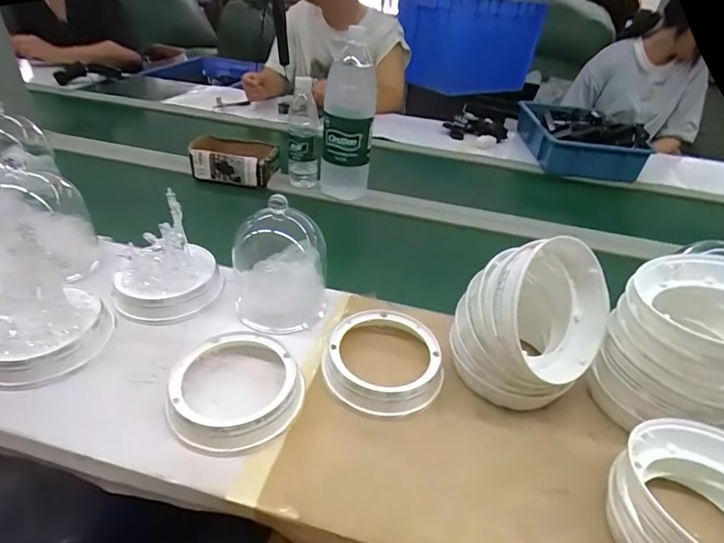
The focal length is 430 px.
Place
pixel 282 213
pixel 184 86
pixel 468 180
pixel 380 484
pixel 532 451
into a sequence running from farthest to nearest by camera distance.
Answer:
pixel 184 86
pixel 468 180
pixel 282 213
pixel 532 451
pixel 380 484

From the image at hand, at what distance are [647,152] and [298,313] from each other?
98.6 centimetres

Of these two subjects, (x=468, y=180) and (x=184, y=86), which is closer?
(x=468, y=180)

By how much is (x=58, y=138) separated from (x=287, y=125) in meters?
0.557

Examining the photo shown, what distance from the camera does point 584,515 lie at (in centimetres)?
42.3

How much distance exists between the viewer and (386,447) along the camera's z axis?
18.37 inches

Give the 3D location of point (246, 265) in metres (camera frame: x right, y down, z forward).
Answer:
(-0.156, -0.008, 0.585)

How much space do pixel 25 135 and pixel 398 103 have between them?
1021 mm

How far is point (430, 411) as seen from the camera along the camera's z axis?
0.506 meters

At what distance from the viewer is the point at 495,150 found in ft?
4.016

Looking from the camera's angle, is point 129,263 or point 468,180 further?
point 468,180

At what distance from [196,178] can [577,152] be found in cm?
92.6

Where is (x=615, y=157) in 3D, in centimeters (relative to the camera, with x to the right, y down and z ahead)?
(63.8, -28.6, 108.7)

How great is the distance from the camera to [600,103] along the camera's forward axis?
4.581 ft

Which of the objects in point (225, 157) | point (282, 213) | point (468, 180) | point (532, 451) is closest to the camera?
point (532, 451)

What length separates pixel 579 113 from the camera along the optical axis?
127.2 centimetres

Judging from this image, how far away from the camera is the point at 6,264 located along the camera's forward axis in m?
0.655

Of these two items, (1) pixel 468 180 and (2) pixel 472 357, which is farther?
(1) pixel 468 180

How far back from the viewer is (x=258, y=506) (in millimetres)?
411

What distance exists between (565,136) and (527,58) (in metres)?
0.851

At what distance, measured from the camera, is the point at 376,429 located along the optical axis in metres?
0.482

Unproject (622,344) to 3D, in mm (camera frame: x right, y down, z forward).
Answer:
(295, 82, 490)

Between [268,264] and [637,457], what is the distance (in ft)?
1.478
